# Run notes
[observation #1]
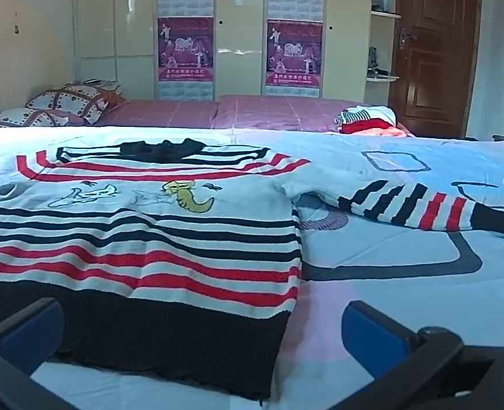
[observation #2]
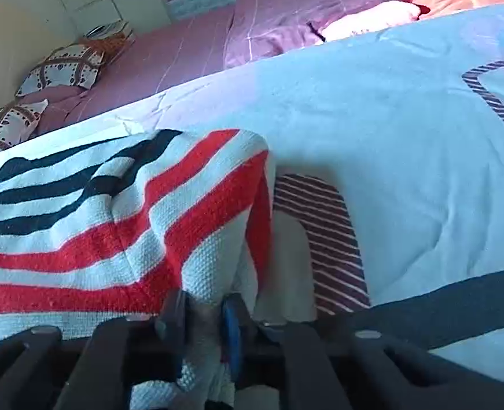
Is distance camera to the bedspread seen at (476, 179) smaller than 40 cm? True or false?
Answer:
True
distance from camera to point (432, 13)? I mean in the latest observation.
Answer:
93.6 cm
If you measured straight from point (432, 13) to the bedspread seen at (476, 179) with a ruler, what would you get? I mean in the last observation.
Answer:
93.5 cm
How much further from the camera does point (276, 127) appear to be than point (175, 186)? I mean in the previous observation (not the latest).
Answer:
116.9 cm
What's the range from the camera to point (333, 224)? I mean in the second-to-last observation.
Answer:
53.2 cm
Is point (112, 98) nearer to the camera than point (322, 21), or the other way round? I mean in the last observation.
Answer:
Point (322, 21)
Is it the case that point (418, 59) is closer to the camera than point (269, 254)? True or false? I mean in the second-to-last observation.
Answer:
False
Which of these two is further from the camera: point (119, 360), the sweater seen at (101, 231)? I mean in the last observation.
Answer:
The sweater seen at (101, 231)
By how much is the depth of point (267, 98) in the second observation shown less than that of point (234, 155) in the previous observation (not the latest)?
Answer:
40.6 cm
